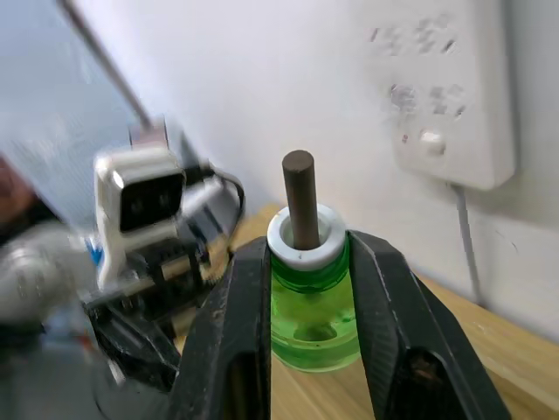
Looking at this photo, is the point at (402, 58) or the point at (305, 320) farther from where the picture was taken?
point at (402, 58)
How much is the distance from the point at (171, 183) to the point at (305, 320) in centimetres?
13.9
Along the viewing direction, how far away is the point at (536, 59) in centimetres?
18.3
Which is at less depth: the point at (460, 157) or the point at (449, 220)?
point at (460, 157)
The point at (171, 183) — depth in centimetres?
21.0
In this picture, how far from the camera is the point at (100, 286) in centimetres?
22.0
